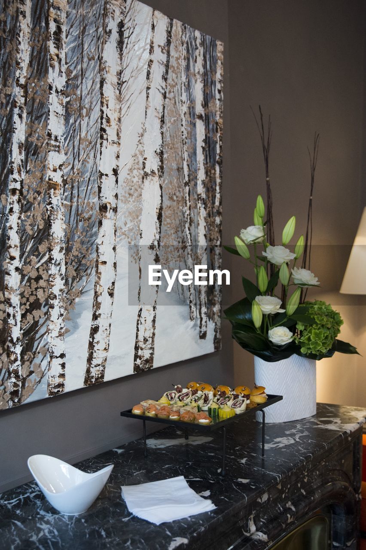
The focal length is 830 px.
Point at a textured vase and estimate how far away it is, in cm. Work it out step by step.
Location: (288, 386)
Endpoints: (280, 361), (298, 420)
Span in pixels = sqrt((298 - 280)**2 + (420 - 361)**2) = 62 px
True span ~ 18.4 cm
Depth = focal length * true span / span in pixels = 830 * 18.4 / 62 = 246.3 cm
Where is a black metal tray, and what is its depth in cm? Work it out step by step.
Location: (211, 426)
Endpoints: (121, 416), (265, 420)
Span in pixels = sqrt((265 - 121)**2 + (420 - 416)**2) = 144 px
True span ~ 35.7 cm
Depth = focal length * true span / span in pixels = 830 * 35.7 / 144 = 205.8 cm
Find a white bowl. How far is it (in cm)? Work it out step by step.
Location: (66, 484)
Endpoints: (28, 466), (97, 495)
Span in pixels = sqrt((97 - 28)**2 + (495 - 466)**2) = 75 px
True span ~ 16.8 cm
Depth = focal length * true span / span in pixels = 830 * 16.8 / 75 = 185.9 cm
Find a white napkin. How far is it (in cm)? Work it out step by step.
Location: (165, 500)
Endpoints: (124, 499), (215, 506)
Span in pixels = sqrt((215 - 124)**2 + (506 - 499)**2) = 91 px
True span ~ 20.8 cm
Depth = focal length * true span / span in pixels = 830 * 20.8 / 91 = 189.7 cm
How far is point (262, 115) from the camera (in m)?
3.087
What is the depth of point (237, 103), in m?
2.946
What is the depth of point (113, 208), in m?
2.193
